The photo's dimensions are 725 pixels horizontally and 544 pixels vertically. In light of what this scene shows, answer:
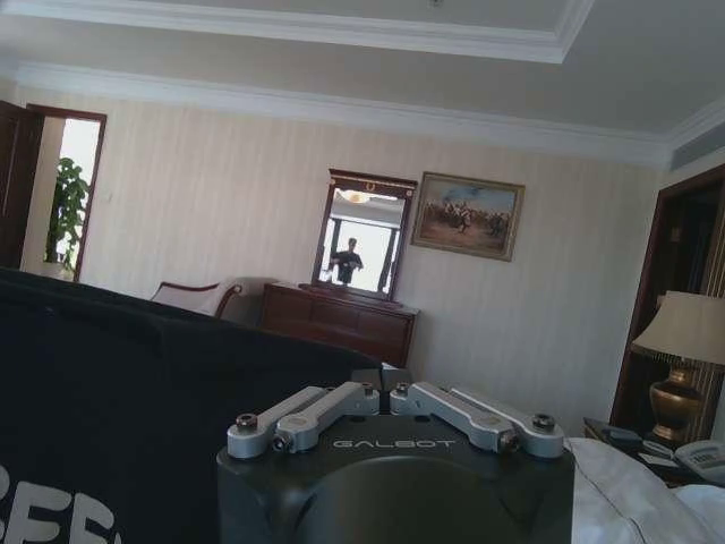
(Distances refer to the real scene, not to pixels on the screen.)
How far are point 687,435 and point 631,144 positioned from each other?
7.120ft

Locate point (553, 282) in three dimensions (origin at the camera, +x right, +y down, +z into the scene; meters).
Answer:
(1.512, 0.062, 3.384)

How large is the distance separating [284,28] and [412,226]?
168.1 centimetres

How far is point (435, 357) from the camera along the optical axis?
11.682ft

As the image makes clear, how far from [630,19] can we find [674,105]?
40.94 inches

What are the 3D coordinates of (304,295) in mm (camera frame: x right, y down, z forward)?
(-386, 152, 3291)

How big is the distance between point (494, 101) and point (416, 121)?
0.660m

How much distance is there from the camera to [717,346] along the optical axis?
1928mm

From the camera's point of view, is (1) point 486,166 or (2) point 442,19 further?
(1) point 486,166

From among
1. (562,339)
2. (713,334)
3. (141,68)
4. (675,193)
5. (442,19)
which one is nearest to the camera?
(713,334)

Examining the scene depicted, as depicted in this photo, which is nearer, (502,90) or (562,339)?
(502,90)

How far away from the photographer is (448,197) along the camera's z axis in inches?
139.10

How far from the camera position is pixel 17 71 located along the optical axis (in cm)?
435.2

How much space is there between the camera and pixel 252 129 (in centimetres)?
387.6

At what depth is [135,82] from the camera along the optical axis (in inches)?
161.67

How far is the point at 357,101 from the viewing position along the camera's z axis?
11.983ft

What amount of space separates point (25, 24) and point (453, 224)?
367.2 cm

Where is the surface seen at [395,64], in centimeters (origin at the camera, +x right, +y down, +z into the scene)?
(26.0, -137.7, 288.2)

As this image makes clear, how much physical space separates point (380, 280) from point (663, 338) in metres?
2.022

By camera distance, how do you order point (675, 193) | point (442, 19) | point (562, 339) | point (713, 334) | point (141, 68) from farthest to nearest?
point (141, 68)
point (562, 339)
point (675, 193)
point (442, 19)
point (713, 334)

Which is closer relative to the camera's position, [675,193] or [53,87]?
[675,193]

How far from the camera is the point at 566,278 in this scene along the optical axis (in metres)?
3.366

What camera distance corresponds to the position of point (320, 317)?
3262 millimetres
